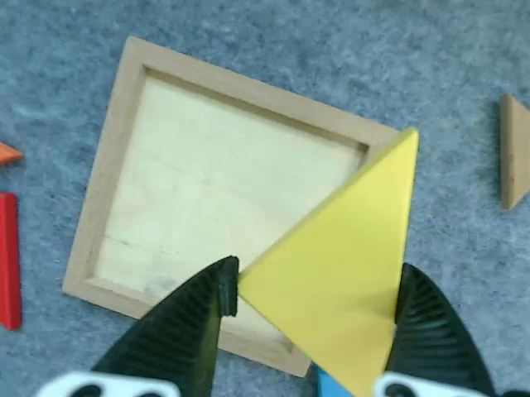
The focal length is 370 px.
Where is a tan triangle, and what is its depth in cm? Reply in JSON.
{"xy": [513, 162], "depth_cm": 15.2}
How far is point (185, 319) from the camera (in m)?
0.094
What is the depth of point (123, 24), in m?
0.164
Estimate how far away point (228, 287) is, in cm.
11.1
